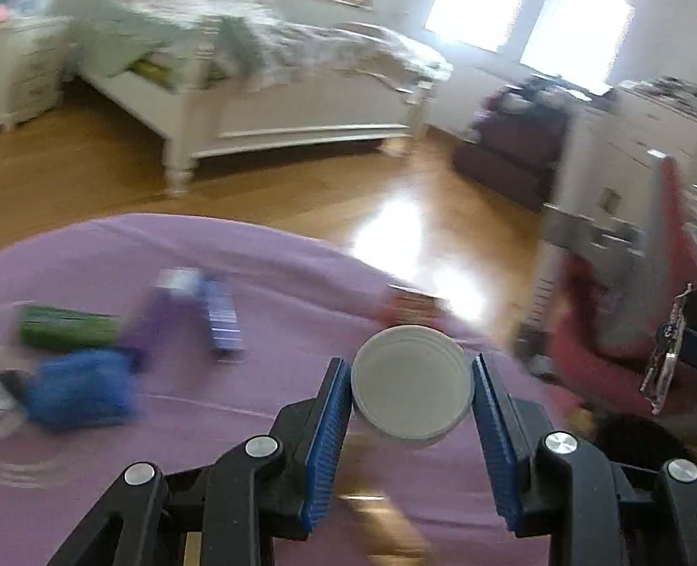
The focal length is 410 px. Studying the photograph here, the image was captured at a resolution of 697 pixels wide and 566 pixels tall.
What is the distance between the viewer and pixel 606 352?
0.668 m

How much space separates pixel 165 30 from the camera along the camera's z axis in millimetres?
1467

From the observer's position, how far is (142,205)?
1416 mm

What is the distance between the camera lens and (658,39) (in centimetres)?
209.4

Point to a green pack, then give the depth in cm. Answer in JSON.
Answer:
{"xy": [66, 326], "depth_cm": 23.0}

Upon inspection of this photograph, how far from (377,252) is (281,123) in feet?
2.478

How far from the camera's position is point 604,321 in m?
0.677

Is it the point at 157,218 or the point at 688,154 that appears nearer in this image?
the point at 157,218

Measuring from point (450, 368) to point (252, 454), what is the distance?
63 mm

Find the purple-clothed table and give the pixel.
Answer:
(29,535)

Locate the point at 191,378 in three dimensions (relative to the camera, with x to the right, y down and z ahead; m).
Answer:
(-0.107, 0.064, 0.261)

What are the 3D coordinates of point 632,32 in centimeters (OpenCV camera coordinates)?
(216.7, -200.2, 224.0)

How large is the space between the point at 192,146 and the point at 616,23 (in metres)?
3.261

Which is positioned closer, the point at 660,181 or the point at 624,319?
the point at 660,181

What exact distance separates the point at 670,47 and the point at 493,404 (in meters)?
3.550

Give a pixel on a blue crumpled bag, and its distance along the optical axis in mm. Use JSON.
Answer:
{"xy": [76, 390], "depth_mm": 198}

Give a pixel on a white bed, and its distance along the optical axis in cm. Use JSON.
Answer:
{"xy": [260, 88], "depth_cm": 146.7}

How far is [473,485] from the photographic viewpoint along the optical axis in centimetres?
24.4

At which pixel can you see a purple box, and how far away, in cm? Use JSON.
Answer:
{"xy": [160, 319], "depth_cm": 27.7}

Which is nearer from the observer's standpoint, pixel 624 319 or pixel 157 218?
pixel 157 218

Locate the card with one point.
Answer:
(660, 376)

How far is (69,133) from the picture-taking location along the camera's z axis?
1.721m

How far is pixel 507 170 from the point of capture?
8.504 ft
